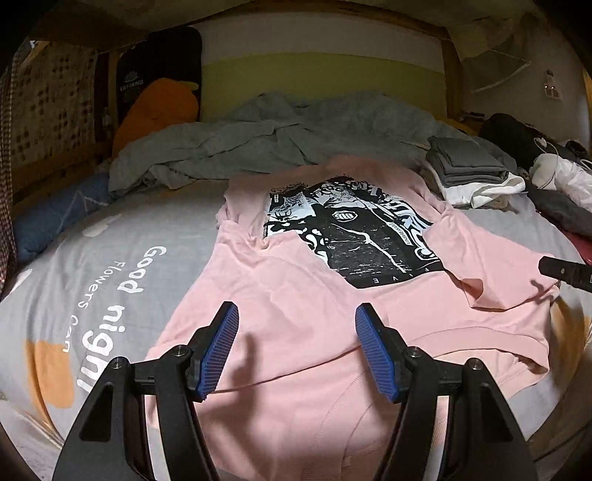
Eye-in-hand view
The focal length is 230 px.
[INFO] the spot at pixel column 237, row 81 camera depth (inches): 34.4
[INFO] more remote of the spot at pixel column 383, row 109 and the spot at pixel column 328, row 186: spot at pixel column 383, row 109
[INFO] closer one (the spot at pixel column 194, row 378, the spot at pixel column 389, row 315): spot at pixel column 194, row 378
